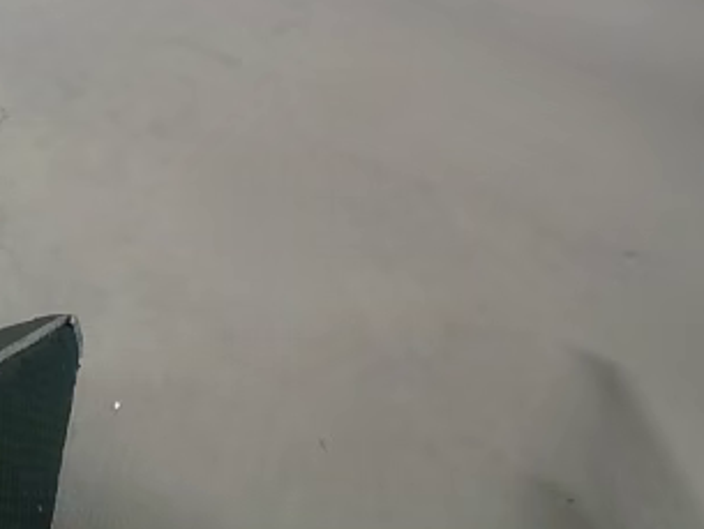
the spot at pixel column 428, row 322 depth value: 12 cm
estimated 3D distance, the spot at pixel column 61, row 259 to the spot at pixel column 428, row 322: 5 cm
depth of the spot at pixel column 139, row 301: 11 cm
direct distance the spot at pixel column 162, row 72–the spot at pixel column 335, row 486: 7 cm
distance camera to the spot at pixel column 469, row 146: 14 cm
